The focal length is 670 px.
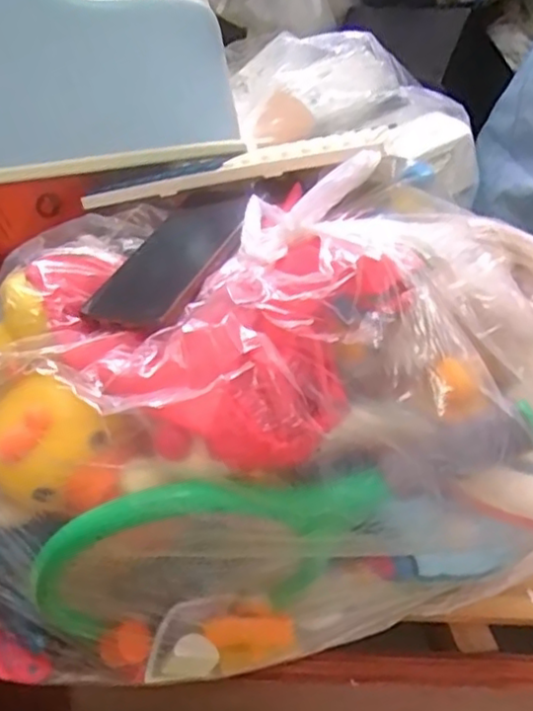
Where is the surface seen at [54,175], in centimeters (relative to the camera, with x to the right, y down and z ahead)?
(-18.7, -15.9, 56.8)

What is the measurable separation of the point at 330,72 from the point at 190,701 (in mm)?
744

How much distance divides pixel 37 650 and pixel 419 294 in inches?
15.46

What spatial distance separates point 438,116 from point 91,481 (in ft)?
2.172

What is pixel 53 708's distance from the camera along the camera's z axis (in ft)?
2.028

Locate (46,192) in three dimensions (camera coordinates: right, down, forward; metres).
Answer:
(-0.198, -0.147, 0.579)

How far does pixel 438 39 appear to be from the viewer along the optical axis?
93.1 centimetres

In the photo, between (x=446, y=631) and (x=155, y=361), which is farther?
(x=446, y=631)

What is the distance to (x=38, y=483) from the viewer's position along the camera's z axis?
0.441 meters

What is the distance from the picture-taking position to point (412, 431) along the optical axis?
1.447ft

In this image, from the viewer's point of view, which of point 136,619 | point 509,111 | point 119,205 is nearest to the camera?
point 136,619

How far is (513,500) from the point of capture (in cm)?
43.6

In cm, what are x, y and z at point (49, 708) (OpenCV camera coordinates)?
(-20.5, 33.1, 61.6)

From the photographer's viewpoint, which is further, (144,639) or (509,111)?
(509,111)

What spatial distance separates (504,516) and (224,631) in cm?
22.1

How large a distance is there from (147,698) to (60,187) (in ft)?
1.613

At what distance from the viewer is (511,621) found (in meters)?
0.660

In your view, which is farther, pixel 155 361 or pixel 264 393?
pixel 155 361

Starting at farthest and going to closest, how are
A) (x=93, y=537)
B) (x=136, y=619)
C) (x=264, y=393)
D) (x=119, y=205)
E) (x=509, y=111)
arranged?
(x=509, y=111), (x=119, y=205), (x=136, y=619), (x=93, y=537), (x=264, y=393)

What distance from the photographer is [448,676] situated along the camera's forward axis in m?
0.595

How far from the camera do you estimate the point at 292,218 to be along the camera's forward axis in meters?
0.479

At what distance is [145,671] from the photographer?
19.78 inches

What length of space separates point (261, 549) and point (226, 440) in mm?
86
